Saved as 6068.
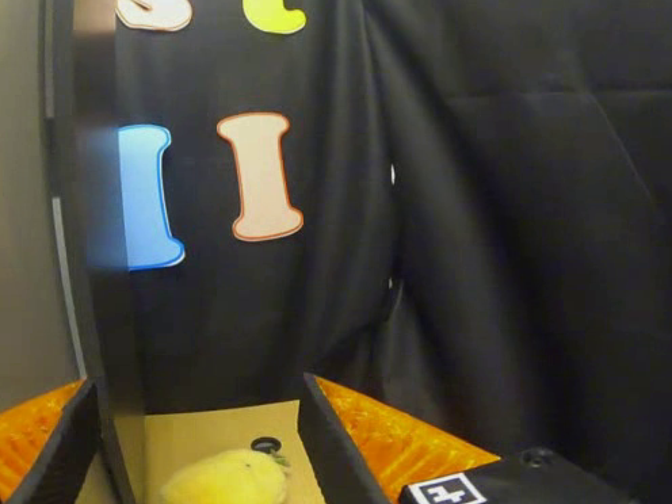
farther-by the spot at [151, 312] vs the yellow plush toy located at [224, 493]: 29.3 centimeters.
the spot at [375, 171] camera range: 104.0 centimeters.
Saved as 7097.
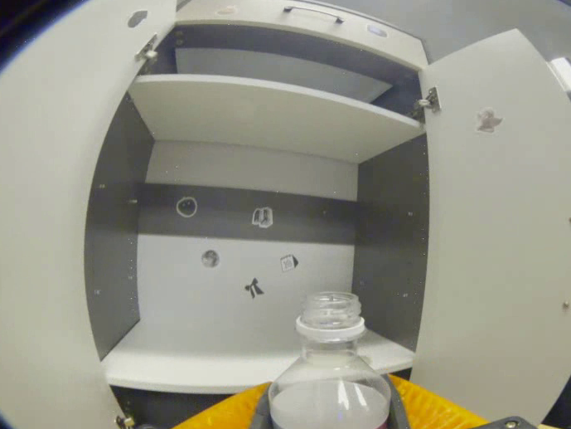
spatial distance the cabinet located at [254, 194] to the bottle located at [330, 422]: 54.9 centimeters.
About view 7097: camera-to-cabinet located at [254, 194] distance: 59.6 centimeters.
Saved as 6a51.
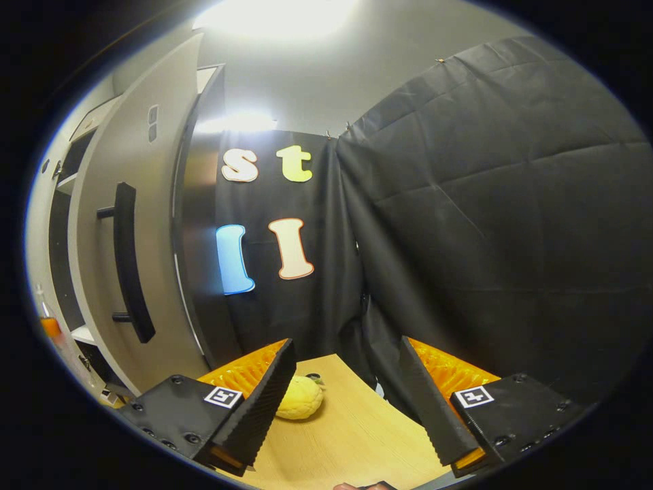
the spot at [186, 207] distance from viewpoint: 32.4 centimeters.
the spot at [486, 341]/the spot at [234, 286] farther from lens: The spot at [234, 286].
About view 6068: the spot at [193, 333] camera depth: 87.0 centimeters.
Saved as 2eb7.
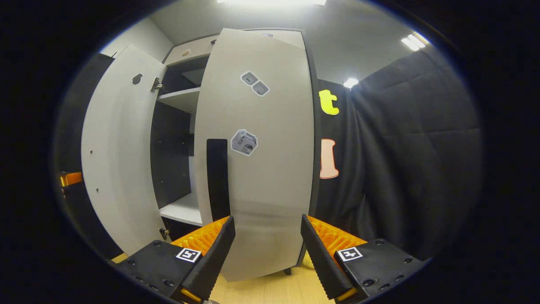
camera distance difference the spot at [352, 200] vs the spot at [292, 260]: 57.1 centimeters.
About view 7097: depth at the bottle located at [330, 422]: 7.4 centimeters.
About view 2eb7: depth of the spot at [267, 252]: 31.5 centimeters.
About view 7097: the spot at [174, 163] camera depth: 55.9 centimeters.
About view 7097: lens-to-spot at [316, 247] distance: 61.6 centimeters.
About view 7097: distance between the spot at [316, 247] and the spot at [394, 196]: 22.5 centimeters.
